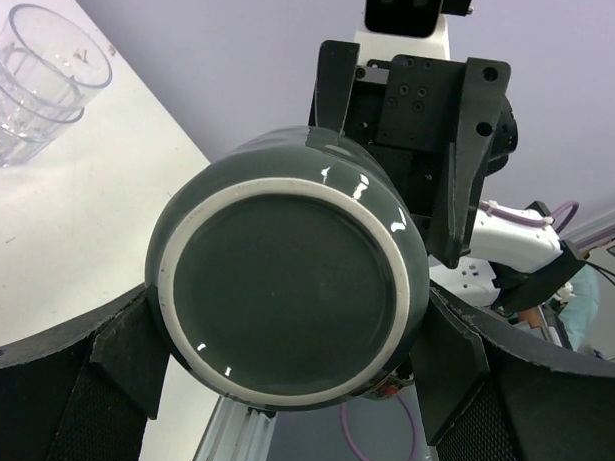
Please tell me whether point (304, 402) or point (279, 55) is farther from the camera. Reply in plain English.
It would be point (279, 55).
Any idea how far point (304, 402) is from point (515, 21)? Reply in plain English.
I get 70 cm.
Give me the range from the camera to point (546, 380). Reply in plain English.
It's about 6 cm away.
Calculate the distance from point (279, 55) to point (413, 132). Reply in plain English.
~53 cm
